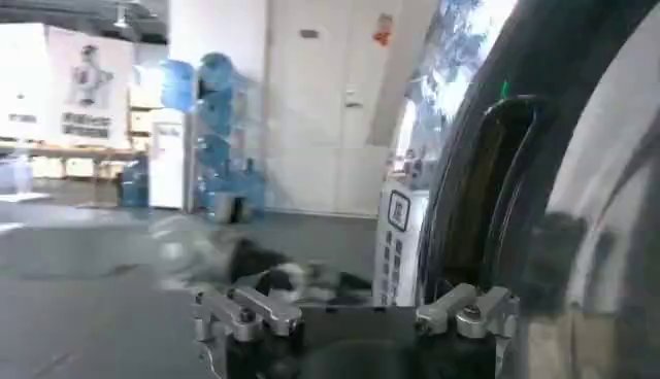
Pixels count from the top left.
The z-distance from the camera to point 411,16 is 1.35 m.
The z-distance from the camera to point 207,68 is 3.01 m.
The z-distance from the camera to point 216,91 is 3.07 m.
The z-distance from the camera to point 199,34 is 3.49 m.
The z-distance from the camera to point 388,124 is 1.49 m.
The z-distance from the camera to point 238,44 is 3.54 m.
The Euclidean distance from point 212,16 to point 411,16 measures 2.87 m.
